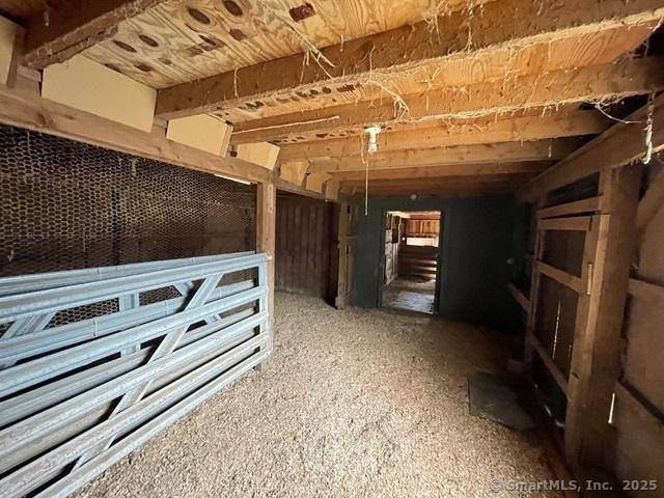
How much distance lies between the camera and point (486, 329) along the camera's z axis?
3564 mm

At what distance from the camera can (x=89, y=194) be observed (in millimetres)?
1237

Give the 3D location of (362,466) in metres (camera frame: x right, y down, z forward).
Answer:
(0.16, 1.14, 1.40)

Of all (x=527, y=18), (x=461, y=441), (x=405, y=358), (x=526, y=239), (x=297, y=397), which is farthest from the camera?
(x=526, y=239)

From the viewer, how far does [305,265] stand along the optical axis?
4.77m

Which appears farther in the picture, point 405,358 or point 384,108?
point 405,358

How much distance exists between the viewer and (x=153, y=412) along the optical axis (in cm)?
150

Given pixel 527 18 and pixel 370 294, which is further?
pixel 370 294

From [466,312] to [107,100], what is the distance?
4.26 meters

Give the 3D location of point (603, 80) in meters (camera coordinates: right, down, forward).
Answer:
(0.99, -0.61, 0.97)

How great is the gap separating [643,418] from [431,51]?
1763 mm

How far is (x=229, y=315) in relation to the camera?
2.04m

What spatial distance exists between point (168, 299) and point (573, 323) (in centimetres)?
255

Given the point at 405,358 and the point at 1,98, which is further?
the point at 405,358

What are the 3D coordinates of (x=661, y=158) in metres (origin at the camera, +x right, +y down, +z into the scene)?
(1.47, -0.40, 1.19)

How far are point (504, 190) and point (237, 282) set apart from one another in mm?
3441

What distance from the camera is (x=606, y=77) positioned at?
0.97 metres

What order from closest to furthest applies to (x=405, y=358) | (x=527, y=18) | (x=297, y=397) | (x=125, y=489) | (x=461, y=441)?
(x=527, y=18)
(x=125, y=489)
(x=461, y=441)
(x=297, y=397)
(x=405, y=358)

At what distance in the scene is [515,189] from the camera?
133 inches

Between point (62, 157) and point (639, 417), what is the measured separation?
2.82m

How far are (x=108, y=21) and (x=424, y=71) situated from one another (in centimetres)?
101

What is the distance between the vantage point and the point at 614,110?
125cm

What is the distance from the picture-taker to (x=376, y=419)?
1754 mm
